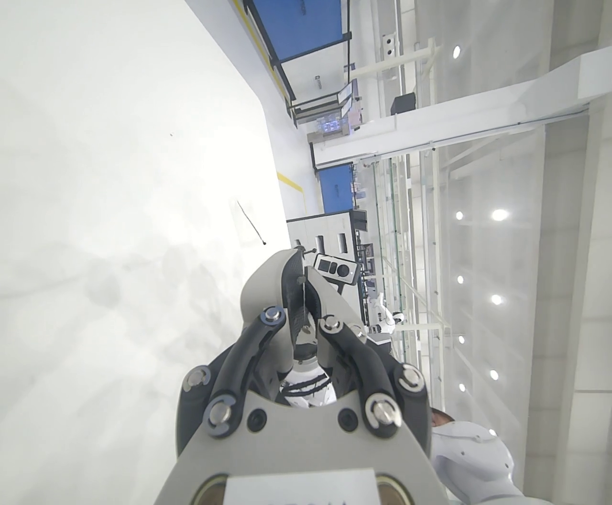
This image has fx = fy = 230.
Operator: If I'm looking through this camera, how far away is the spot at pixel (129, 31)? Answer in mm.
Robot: Roughly 220 millimetres
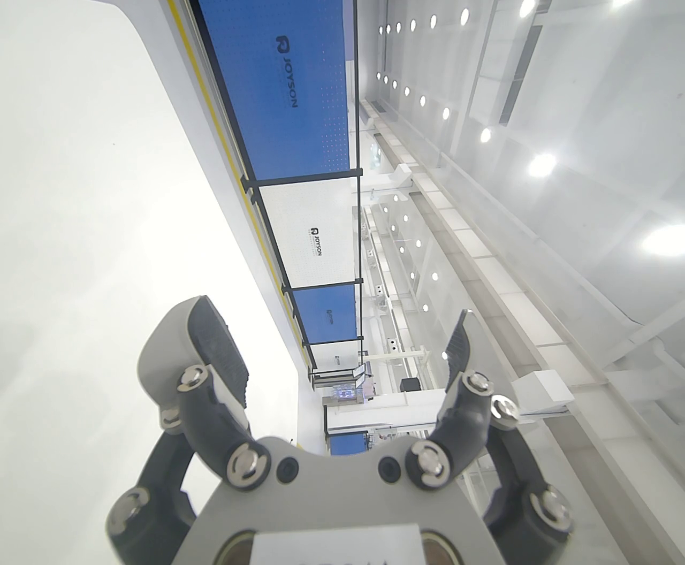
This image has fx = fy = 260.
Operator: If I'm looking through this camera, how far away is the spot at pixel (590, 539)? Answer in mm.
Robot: Roughly 2845 millimetres
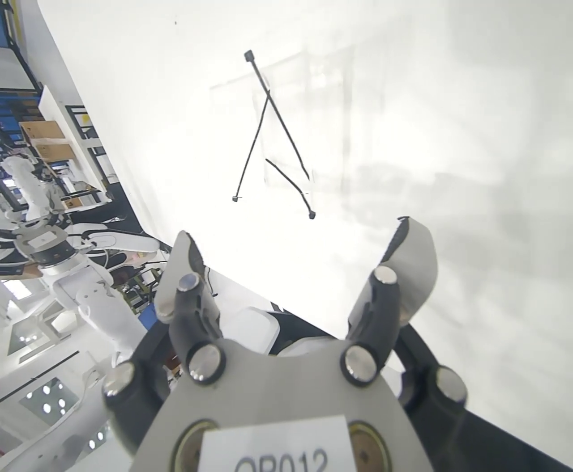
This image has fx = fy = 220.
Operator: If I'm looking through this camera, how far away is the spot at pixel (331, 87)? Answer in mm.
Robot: Roughly 141 millimetres
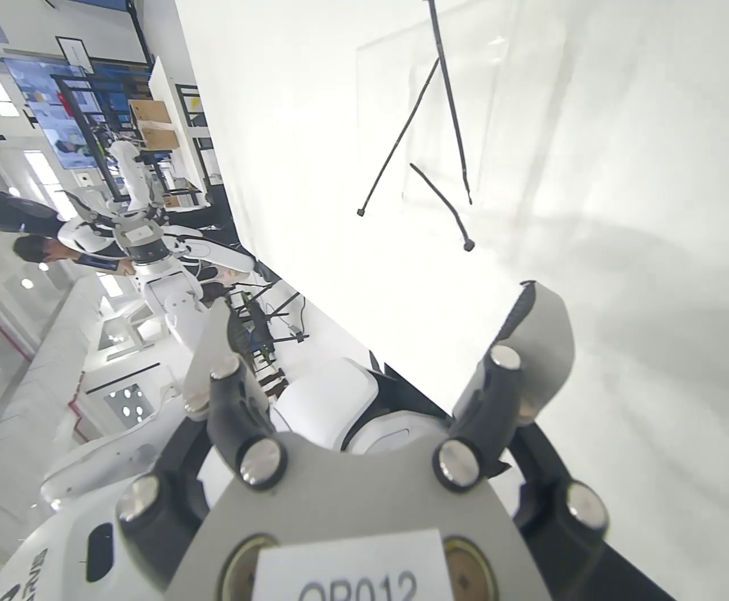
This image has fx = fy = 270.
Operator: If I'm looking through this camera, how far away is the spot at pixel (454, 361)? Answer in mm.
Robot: Roughly 218 millimetres
